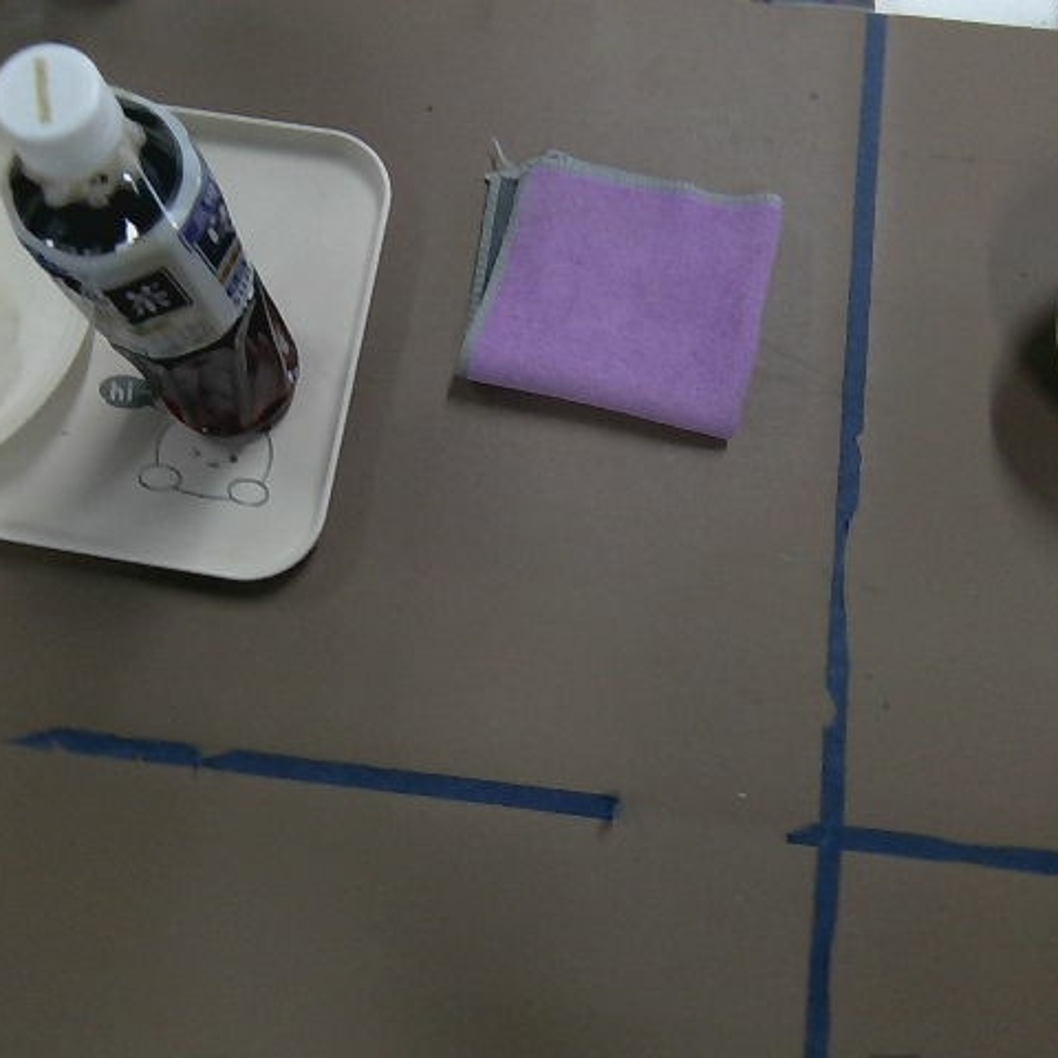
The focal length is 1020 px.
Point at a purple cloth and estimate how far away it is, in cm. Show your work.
Pixel: (622, 285)
Endpoints: (480, 264), (759, 319)
Size in the image = sqrt((759 - 480)^2 + (319 - 264)^2) = 284 px
Physical size: about 13.0 cm
Depth = focal length * physical size / size in the image = 1020 * 13.0 / 284 = 46.7 cm
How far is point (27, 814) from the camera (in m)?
0.434
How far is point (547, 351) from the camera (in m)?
0.450
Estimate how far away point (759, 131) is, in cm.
49.6
